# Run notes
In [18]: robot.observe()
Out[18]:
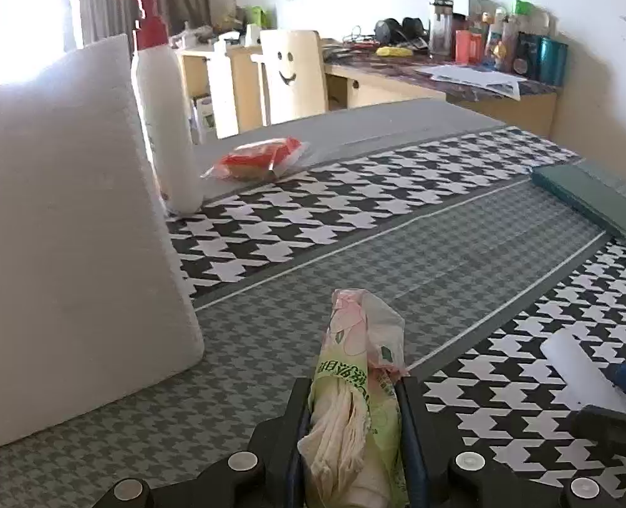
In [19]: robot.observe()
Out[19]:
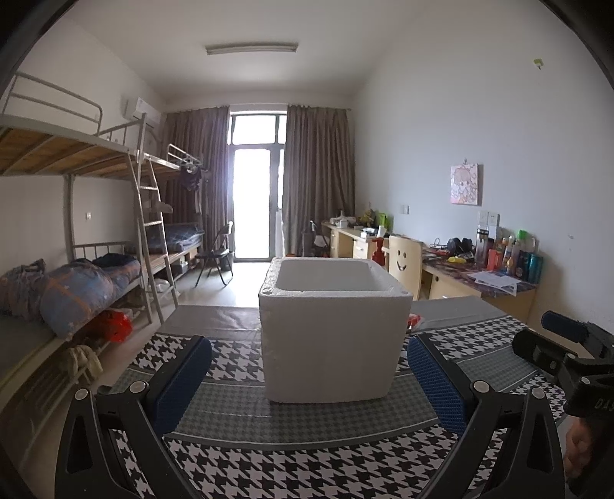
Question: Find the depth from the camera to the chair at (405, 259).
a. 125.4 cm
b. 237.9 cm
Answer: a

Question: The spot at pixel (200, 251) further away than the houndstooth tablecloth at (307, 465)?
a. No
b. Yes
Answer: b

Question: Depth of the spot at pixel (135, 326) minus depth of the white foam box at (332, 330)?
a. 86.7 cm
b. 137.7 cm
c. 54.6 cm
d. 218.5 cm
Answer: b

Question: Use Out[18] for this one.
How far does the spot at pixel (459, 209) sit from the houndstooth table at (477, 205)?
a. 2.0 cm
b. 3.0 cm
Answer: a

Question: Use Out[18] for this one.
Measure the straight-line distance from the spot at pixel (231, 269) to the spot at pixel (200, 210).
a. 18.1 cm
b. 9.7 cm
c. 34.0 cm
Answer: b

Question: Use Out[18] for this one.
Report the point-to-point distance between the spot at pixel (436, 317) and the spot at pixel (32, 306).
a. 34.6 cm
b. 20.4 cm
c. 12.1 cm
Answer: b

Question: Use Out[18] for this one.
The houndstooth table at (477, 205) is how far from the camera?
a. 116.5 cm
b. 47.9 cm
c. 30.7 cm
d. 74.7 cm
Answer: c

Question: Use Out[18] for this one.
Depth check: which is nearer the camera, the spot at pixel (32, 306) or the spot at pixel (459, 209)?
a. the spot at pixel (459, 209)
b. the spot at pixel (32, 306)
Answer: b

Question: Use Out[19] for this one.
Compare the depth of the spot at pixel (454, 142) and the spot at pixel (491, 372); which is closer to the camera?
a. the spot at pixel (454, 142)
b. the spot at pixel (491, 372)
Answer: b

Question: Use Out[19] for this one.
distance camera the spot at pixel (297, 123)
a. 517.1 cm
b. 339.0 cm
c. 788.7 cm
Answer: b

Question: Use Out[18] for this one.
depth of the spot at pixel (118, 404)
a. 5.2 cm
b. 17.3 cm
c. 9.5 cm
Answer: b

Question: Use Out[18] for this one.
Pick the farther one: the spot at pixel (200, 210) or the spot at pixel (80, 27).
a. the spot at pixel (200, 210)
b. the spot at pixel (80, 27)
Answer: b

